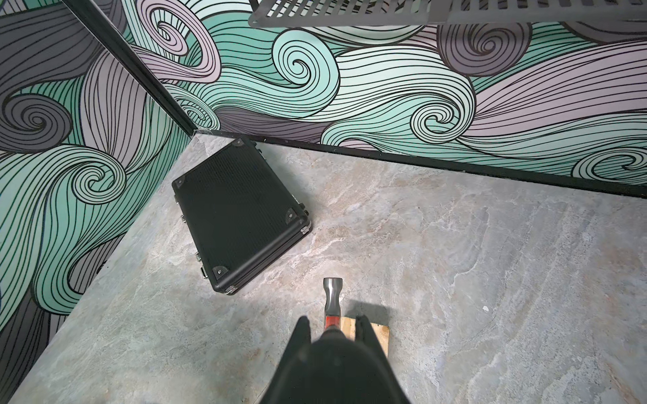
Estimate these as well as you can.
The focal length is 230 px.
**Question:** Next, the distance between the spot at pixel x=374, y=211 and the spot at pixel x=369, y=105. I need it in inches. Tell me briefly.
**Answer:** Around 8.3in.

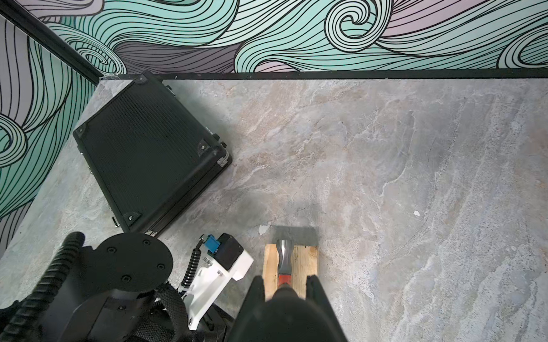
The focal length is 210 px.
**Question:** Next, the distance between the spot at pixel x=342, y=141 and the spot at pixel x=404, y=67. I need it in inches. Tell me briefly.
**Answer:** Around 8.8in.

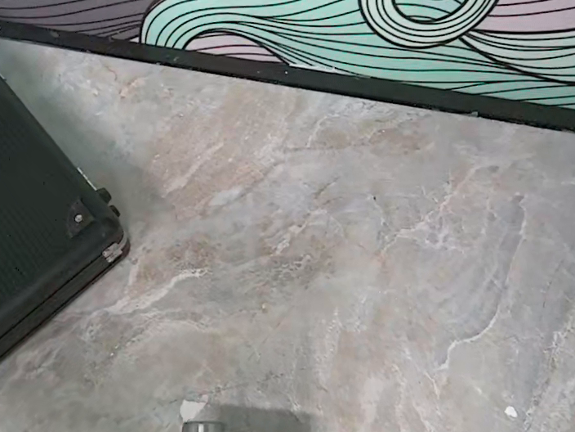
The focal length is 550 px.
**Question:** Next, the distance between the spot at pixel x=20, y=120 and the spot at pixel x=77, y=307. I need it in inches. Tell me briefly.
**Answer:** Around 6.5in.

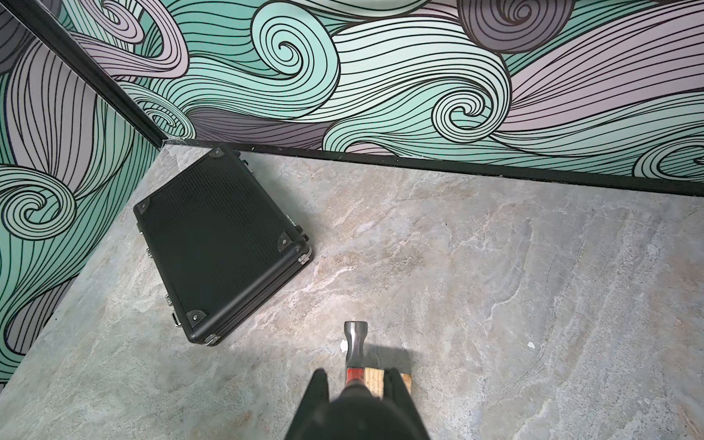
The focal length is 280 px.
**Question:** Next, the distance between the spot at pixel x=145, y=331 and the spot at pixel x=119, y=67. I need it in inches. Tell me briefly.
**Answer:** Around 19.5in.

